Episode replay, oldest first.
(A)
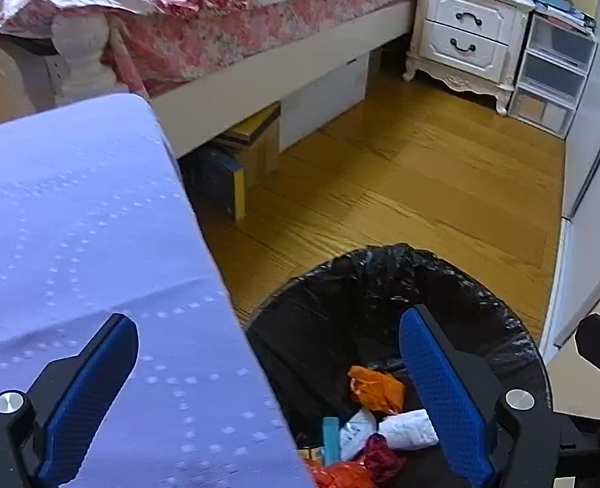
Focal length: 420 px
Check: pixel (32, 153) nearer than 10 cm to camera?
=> No.
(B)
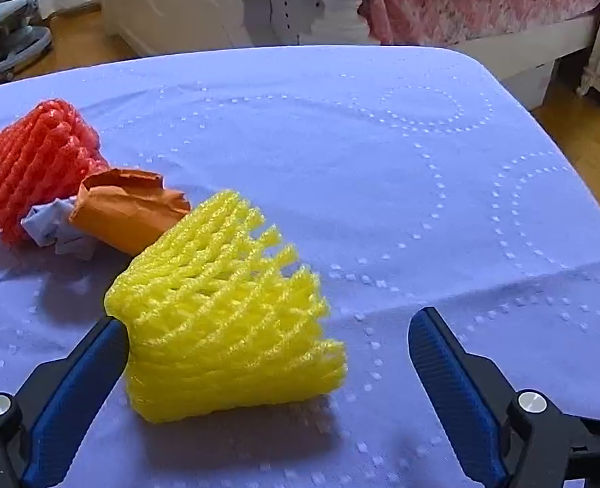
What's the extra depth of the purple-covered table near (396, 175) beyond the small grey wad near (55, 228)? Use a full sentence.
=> The purple-covered table near (396, 175) sits deeper in the scene than the small grey wad near (55, 228), by 7.4 cm.
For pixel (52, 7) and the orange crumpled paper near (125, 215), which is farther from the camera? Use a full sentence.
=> Between pixel (52, 7) and the orange crumpled paper near (125, 215), the object deeper in the scene is pixel (52, 7).
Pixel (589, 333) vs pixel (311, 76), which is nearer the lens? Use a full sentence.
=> Between pixel (311, 76) and pixel (589, 333), the nearer to the camera turns out to be pixel (589, 333).
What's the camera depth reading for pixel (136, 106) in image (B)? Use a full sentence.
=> The camera is separated from pixel (136, 106) in image (B) by 26.6 cm.
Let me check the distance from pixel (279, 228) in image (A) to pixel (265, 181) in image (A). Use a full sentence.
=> The segment joining pixel (279, 228) in image (A) and pixel (265, 181) in image (A) has a length of 20.6 cm.
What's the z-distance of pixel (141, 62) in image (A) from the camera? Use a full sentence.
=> The distance from the camera to pixel (141, 62) in image (A) comes out to 63.6 cm.
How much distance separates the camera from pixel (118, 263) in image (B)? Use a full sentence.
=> The camera is separated from pixel (118, 263) in image (B) by 17.6 cm.
